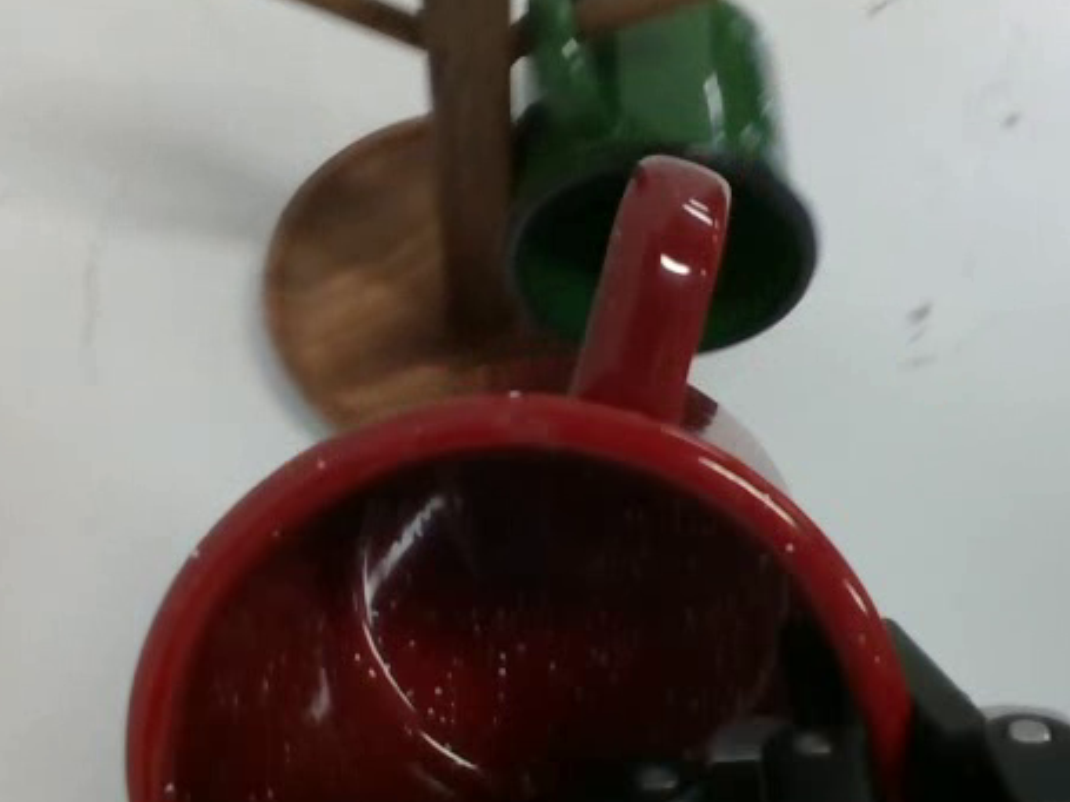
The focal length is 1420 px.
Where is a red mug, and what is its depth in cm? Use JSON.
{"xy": [490, 596], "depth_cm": 23.1}
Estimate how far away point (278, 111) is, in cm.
50.8
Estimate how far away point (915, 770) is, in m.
0.17
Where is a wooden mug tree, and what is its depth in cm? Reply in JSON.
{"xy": [391, 311], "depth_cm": 46.6}
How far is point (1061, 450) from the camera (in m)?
0.49
